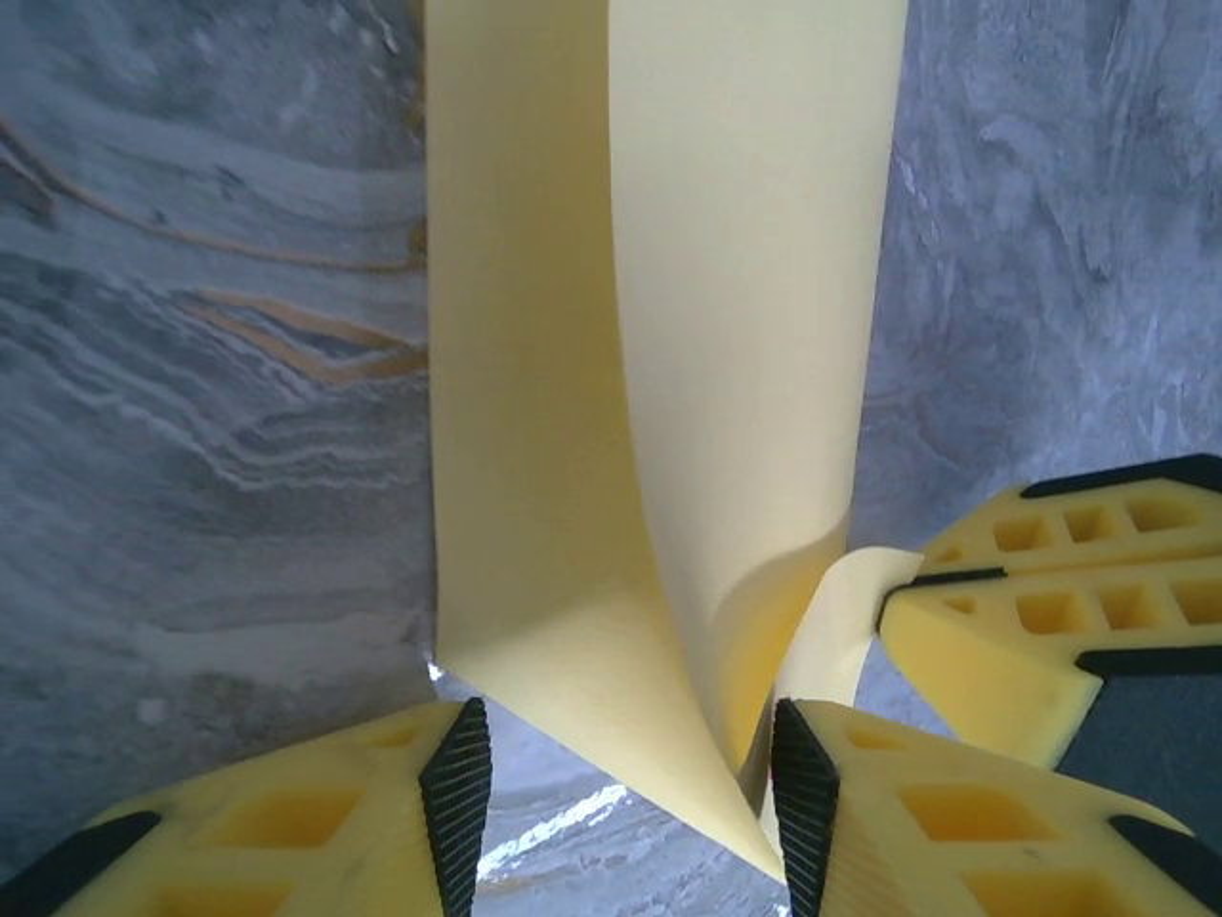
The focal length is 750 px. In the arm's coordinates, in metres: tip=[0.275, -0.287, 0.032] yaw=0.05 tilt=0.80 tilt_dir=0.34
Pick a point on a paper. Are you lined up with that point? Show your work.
Paper: pixel (625, 648)
Spot straight below the gripper: (585, 714)
Offset right in the picture ≈ 0.005 m
Offset up in the picture ≈ 0.009 m
Picture right, in the arm's axes = (cos(yaw), sin(yaw)) = (cos(0.05), sin(0.05)) = (0.999, 0.050)
Picture up, in the arm's axes = (-sin(yaw), cos(yaw)) = (-0.050, 0.999)
Move = offset right × picture right + offset up × picture up = 0.005 × (0.999, 0.050) + 0.009 × (-0.050, 0.999) = (0.005, 0.009) m
Goal = tip + move = (0.275, -0.287) + (0.005, 0.009) = (0.280, -0.278) m
Distance to move = √(0.005² + 0.009²) = 0.010 m
Lined up (within 0.02 m)? 0.010 < 0.02, so yes
